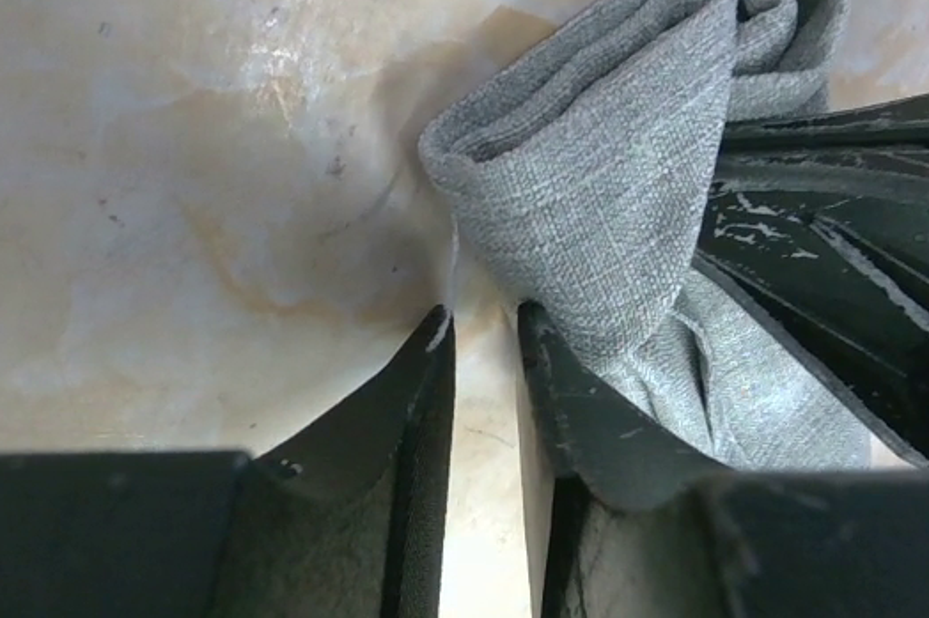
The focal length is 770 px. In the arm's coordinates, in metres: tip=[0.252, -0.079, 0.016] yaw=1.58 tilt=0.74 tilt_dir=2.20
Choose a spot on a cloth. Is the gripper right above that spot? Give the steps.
Cloth: at (568, 154)
Going straight down, the gripper lands at: (464, 309)
Error right in the image ≈ 0.004 m
Error up in the image ≈ 0.040 m
Image right, in the arm's axes = (cos(yaw), sin(yaw)) = (cos(1.58), sin(1.58)) = (-0.009, 1.000)
Image up, in the arm's axes = (-sin(yaw), cos(yaw)) = (-1.000, -0.009)
Move = error right * image right + error up * image up = 0.004 * (-0.009, 1.000) + 0.040 * (-1.000, -0.009) = (-0.040, 0.004) m
Goal = tip + move = (0.252, -0.079) + (-0.040, 0.004) = (0.212, -0.075) m
Length of the move = sqrt((-0.040)^2 + 0.004^2) = 0.040 m
Lined up (within 0.02 m)? 0.040 >= 0.02, so no
